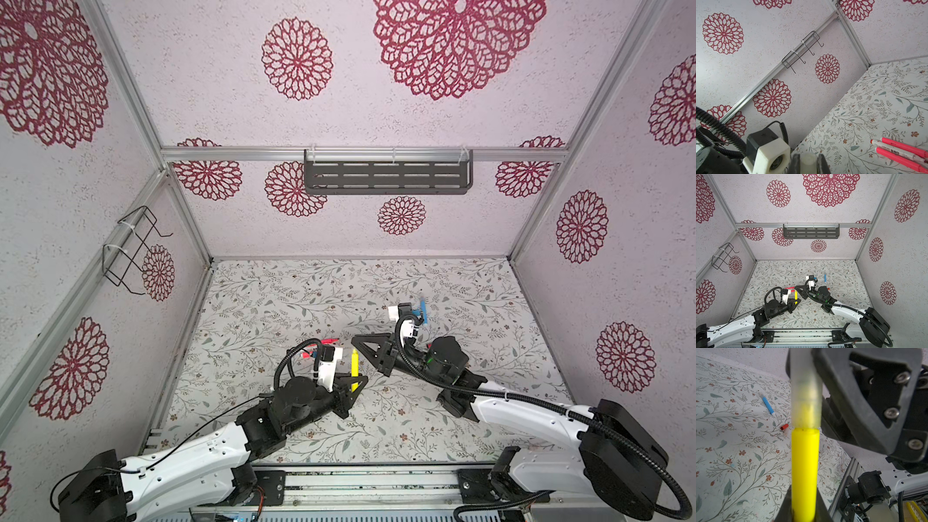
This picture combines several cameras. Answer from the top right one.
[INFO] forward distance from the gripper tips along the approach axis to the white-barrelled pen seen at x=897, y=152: 13 cm
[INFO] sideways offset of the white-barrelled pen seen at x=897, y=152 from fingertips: right 22 cm
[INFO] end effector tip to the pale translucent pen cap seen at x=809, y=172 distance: 1 cm
